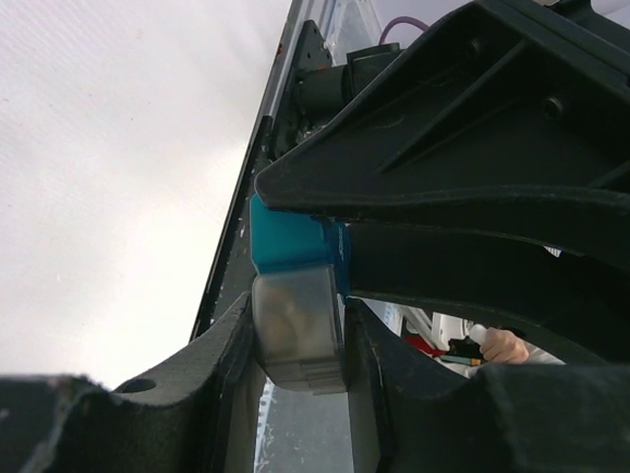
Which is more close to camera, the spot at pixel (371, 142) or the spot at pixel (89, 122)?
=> the spot at pixel (371, 142)
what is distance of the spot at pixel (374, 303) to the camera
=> ~74cm
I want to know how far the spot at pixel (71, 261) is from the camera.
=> ~26cm
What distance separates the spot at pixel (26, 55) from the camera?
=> ~24cm
